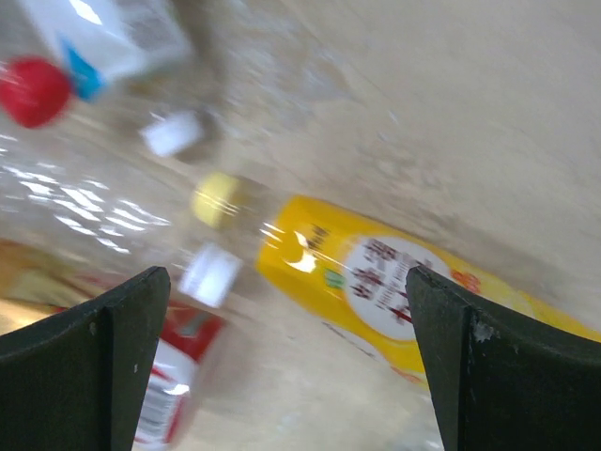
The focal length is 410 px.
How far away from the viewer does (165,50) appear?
0.622 ft

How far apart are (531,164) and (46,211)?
29.3 centimetres

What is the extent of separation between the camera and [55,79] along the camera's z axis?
18.1 centimetres

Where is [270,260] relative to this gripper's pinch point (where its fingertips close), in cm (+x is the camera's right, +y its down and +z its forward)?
(-1.0, -0.1, 4.9)

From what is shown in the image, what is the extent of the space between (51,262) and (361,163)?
0.589 ft

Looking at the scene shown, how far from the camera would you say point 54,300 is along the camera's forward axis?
0.194 meters

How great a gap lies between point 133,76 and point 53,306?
117mm

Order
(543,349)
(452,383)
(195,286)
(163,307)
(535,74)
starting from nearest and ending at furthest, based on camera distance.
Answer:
(543,349) → (452,383) → (163,307) → (195,286) → (535,74)

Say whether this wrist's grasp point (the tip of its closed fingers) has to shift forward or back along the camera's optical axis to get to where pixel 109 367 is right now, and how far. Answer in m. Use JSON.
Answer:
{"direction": "back", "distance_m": 0.049}

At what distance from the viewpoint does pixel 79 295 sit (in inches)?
7.81

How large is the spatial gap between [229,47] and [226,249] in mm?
119

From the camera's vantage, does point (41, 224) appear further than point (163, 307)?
Yes

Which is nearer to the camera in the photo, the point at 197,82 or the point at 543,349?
the point at 543,349

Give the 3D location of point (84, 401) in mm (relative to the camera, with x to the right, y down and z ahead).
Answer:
(-48, 39, 88)

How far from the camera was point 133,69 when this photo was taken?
185 millimetres

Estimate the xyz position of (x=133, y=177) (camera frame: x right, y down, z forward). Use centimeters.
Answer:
(-10.2, -2.9, 24.5)

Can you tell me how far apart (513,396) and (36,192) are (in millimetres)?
272

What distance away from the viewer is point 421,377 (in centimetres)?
19.3

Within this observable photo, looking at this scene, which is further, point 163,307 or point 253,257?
point 253,257

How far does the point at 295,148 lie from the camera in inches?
9.42

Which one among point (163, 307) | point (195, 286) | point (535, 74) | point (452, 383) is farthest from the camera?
point (535, 74)

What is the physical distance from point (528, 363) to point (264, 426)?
215 mm

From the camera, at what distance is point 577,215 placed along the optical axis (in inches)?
9.28

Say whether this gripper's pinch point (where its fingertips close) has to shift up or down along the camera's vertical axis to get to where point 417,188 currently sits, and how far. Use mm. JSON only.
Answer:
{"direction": "up", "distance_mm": 39}

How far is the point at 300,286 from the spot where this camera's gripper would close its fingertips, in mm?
48

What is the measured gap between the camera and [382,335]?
0.606 feet

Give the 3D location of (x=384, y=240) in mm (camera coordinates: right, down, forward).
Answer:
(40, 7, 194)
